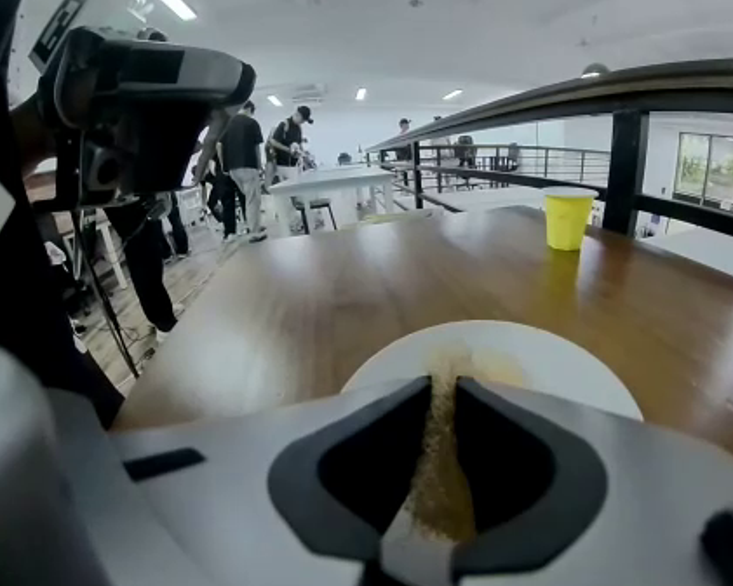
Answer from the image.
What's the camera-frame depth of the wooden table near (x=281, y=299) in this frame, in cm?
27.5

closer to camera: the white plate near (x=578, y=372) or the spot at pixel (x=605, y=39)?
white plate near (x=578, y=372)

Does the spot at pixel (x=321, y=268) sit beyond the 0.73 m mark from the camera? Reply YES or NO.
NO

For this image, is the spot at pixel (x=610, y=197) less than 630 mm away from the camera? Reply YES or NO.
YES

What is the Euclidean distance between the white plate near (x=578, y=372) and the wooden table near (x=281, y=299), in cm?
26.0

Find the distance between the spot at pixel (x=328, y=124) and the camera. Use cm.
432.0

